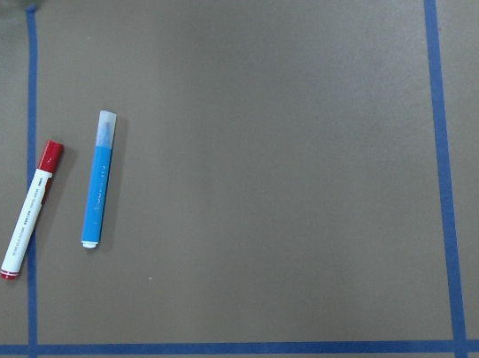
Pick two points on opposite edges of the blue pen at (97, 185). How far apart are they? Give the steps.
Real size ≈ 13.4 cm
Opposite edges: (89, 248), (108, 111)
Size in the image = √((108 - 89)² + (248 - 111)²) = 138 px
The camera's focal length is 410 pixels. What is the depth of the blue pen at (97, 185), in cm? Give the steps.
Depth = focal length × real size / size in the image = 410 × 13.4 / 138 = 39.8 cm
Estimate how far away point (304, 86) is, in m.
0.376
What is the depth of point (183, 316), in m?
0.375
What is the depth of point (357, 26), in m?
0.373
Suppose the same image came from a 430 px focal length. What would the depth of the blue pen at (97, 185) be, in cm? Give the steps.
Depth = focal length × real size / size in the image = 430 × 13.4 / 138 = 41.8 cm
